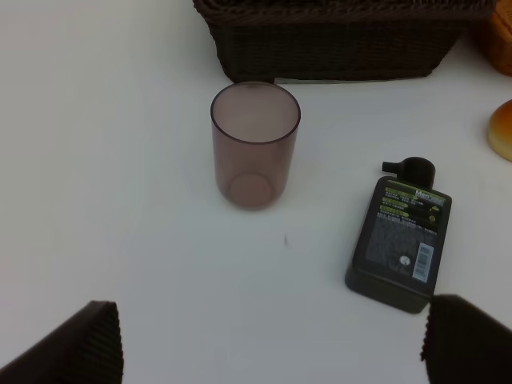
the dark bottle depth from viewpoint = 389 millimetres.
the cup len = 111 millimetres.
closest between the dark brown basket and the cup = The cup.
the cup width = 64 millimetres.
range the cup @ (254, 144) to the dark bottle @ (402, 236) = 141 millimetres.
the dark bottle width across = 64 millimetres.
